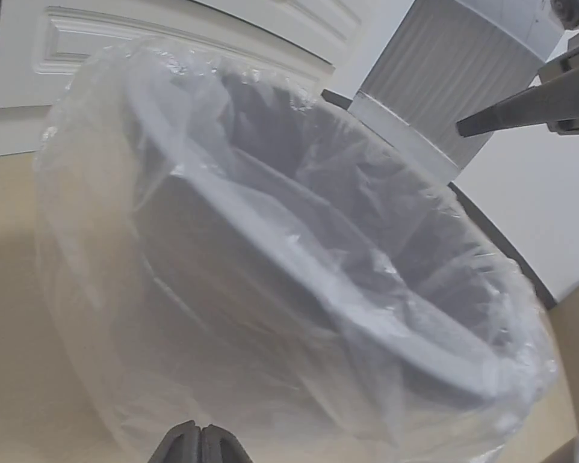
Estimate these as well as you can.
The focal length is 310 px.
1. Determine whether point (49, 367) is positioned farther from the camera than point (111, 20). Format: JSON
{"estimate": false}
2. Let me know the depth of point (200, 33). Use mm. Format: JSON
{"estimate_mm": 458}
3. how about point (281, 34), is it farther than 1200 mm from the camera
Format: JSON
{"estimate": false}
4. What distance is point (6, 426) from the camera at in mm? Format: JSON
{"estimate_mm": 137}
5. I'd like the distance from the camera to point (295, 96). Use mm. Format: JSON
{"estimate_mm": 226}
